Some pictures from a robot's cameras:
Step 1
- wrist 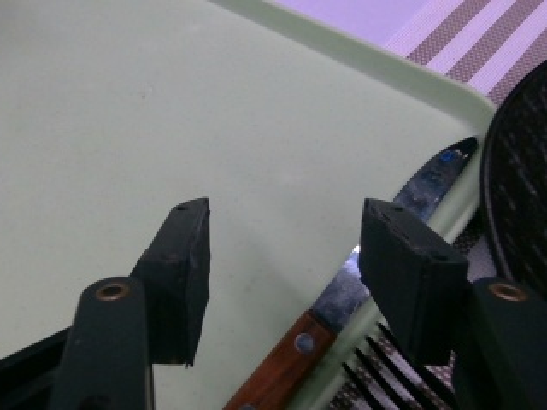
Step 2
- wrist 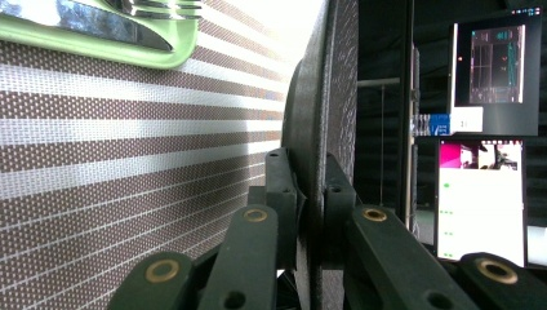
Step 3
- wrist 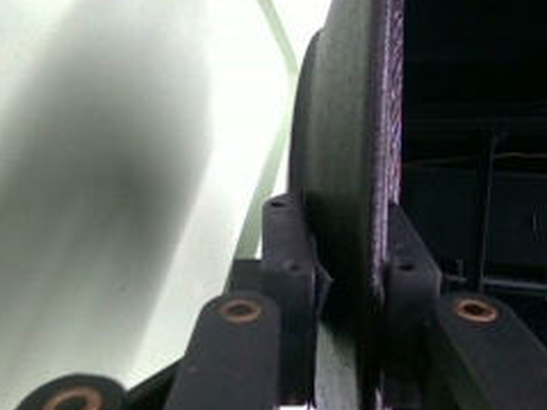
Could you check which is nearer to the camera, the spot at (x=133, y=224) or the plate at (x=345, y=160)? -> The plate at (x=345, y=160), it seems.
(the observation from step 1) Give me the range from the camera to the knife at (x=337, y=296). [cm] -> Close to 12.9 centimetres.
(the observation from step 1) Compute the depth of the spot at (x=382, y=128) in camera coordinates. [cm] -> It's roughly 17.3 centimetres from the lens.
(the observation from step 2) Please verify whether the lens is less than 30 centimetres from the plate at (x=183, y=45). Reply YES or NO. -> YES
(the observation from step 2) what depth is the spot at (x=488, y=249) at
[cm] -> Somewhere near 135.3 centimetres.
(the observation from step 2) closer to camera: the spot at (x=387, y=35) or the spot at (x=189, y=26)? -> That's the spot at (x=189, y=26).
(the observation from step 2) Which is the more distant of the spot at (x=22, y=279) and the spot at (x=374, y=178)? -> The spot at (x=374, y=178).
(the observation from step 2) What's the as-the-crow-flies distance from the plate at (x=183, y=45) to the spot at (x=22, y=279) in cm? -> ~15.1 centimetres
